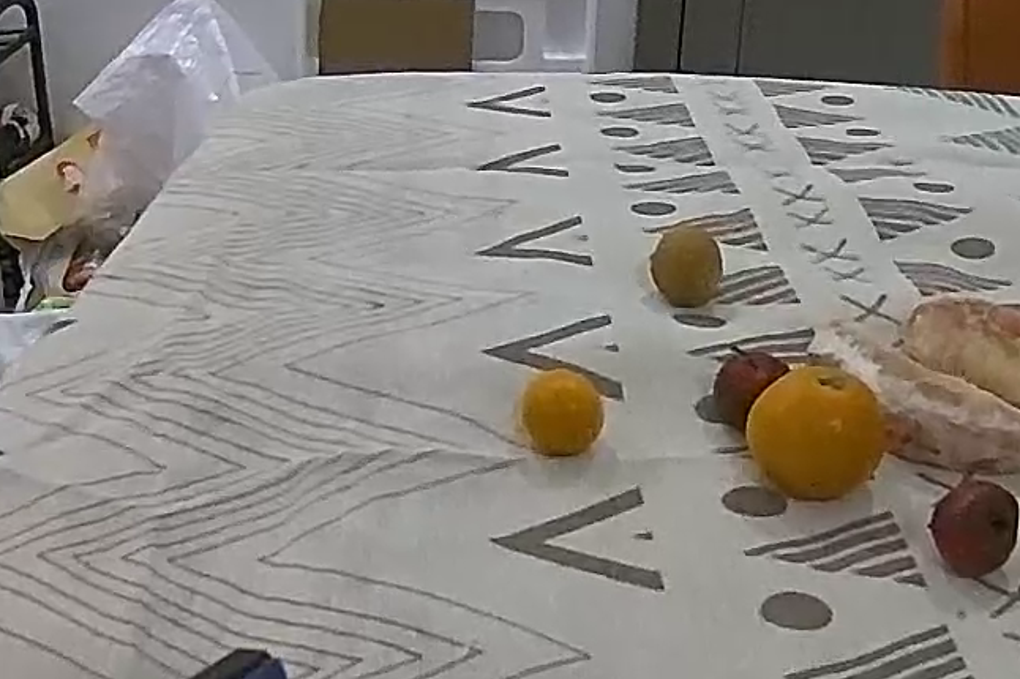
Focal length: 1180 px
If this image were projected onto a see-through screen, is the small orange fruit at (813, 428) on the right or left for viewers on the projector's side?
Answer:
Right
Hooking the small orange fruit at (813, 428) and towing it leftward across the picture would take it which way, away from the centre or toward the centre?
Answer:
Toward the centre
